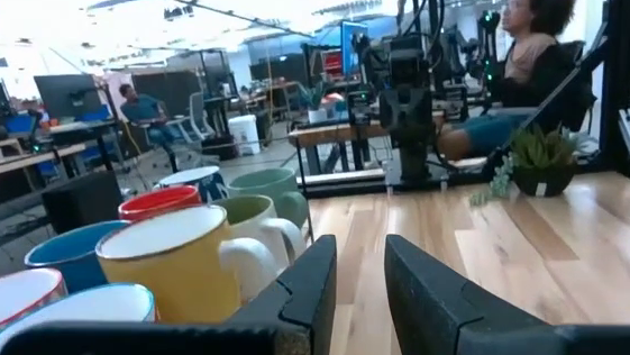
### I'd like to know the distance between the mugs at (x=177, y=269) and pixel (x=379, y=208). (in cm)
about 48.1 centimeters

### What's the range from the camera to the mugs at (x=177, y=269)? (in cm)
about 24.6 centimeters

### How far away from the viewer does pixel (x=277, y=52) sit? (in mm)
about 4972 millimeters

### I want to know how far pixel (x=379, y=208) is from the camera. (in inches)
about 26.7 inches

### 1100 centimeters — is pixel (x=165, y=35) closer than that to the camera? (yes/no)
yes

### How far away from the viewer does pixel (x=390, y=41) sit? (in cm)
about 60.7 centimeters

